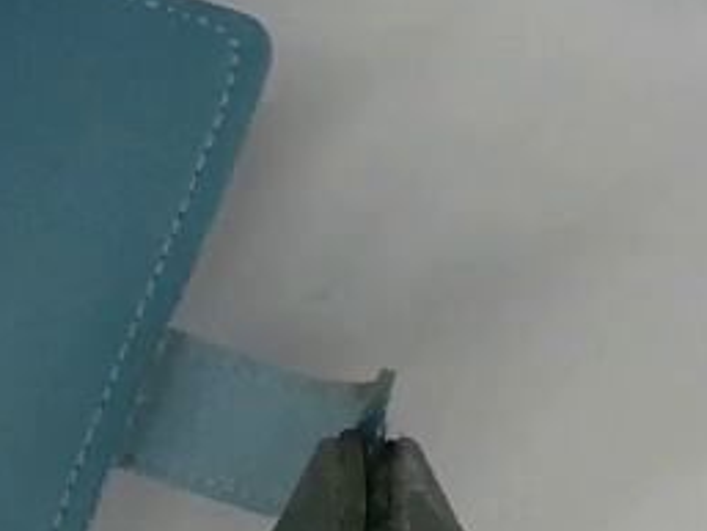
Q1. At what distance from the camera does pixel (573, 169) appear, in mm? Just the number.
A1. 233

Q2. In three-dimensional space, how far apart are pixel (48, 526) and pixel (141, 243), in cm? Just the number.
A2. 3.8

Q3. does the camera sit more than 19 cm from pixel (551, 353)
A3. Yes

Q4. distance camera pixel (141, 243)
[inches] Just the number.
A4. 5.9

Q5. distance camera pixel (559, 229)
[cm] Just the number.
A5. 23.4

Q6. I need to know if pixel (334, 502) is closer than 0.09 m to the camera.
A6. No

